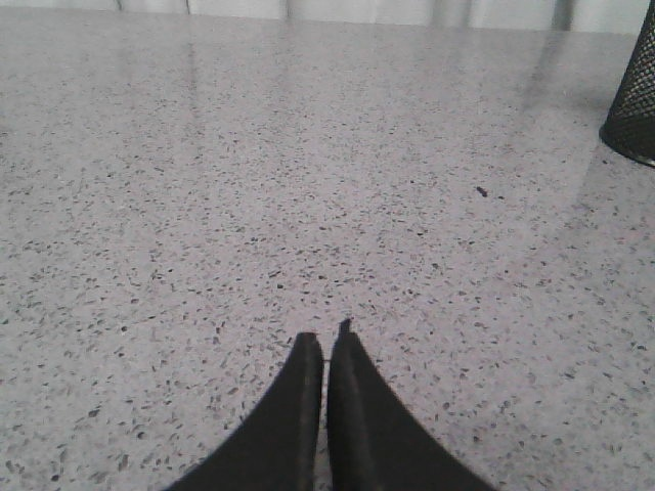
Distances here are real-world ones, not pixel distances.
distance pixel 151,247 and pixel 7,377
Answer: ~2.9 inches
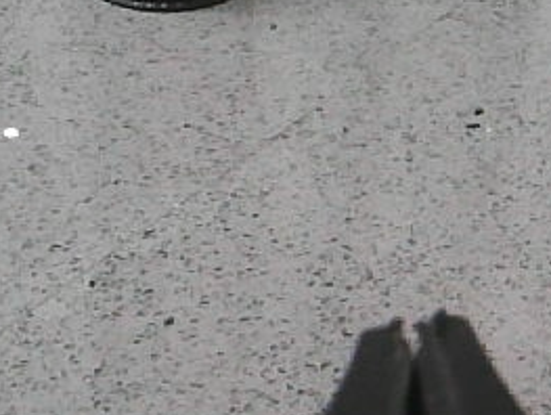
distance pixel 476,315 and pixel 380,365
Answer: ~9.3 inches
